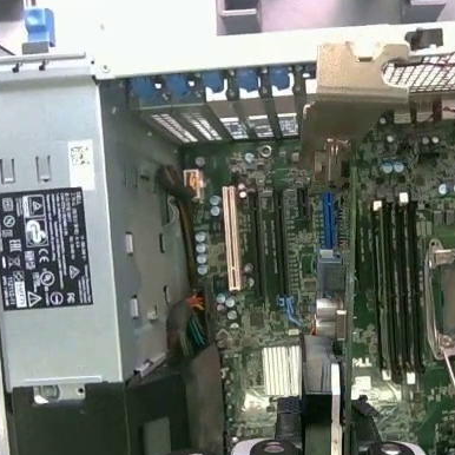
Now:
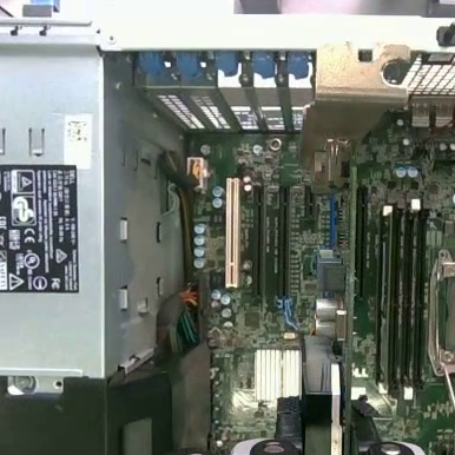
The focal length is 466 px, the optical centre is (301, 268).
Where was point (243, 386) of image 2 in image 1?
[253, 383]
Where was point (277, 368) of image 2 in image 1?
[284, 364]
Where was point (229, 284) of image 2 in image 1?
[232, 287]
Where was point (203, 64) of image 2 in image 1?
[191, 83]
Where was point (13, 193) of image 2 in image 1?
[26, 218]
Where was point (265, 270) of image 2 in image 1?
[266, 271]
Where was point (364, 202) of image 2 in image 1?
[357, 199]
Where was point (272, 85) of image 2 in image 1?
[257, 97]
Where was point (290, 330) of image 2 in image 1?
[294, 327]
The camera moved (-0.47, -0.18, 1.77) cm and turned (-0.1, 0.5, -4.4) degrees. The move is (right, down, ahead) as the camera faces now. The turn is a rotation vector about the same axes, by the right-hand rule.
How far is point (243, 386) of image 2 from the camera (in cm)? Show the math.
Same point in image 1: (253, 383)
Lens distortion: small
With the camera's turn undone = (253, 383) rotated by (0.1, -0.5, 4.4) degrees = (240, 378)
Parallax in y = 378 − 386 = -8 px, too small to triangulate
Depth by eye ≈ 38.2 cm
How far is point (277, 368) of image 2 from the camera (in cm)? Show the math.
Same point in image 1: (284, 364)
Lens distortion: small
With the camera's turn undone = (284, 364) rotated by (0.1, -0.5, 4.4) degrees = (273, 361)
Parallax in y = 361 − 368 = -7 px, too small to triangulate
Depth by eye ≈ 37.7 cm
